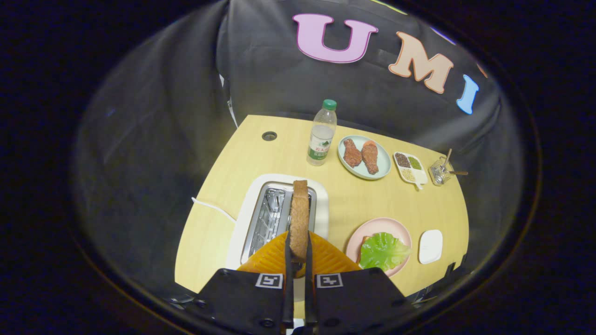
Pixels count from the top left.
Estimate the distance that separates the surface at column 204, row 259 and the white toaster at column 247, row 218. Tell me briefly. If something is missing from the image, reply 'None'.
Estimated: 255 mm.
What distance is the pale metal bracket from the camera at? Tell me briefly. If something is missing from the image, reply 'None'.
None
Estimate the camera's range to the surface at column 391, row 211. Tell me briefly.
407 mm, roughly.
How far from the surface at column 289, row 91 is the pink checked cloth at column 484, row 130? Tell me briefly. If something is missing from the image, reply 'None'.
None
Give the pixel coordinates of a bread slice. If something is missing from the image, reply 'None'.
column 300, row 218
Find the pink plate and give the pixel. If something is missing from the image, reply 'None'.
column 372, row 228
